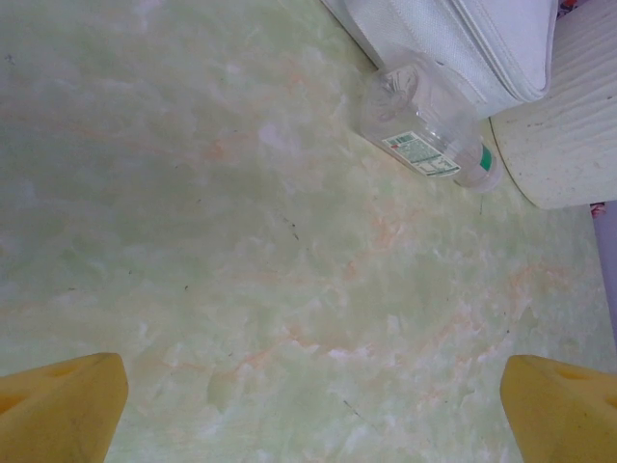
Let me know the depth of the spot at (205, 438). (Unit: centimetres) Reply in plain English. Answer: Its depth is about 18.7 cm.
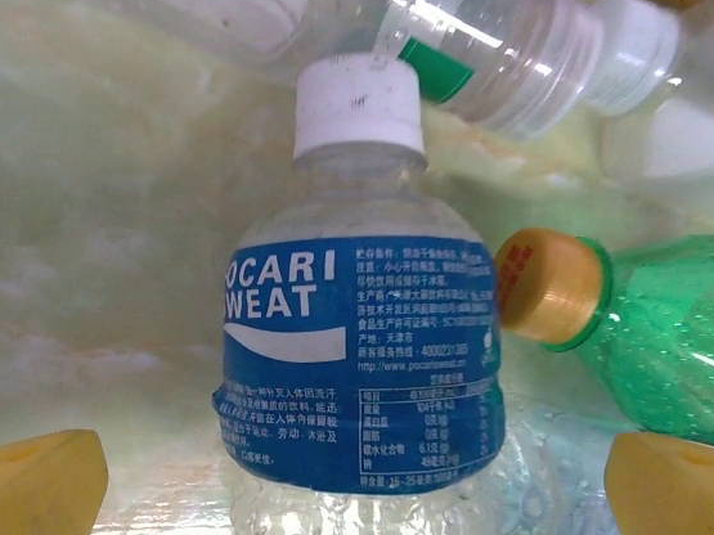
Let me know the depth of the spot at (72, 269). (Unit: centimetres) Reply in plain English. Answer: Its depth is about 13.2 cm.
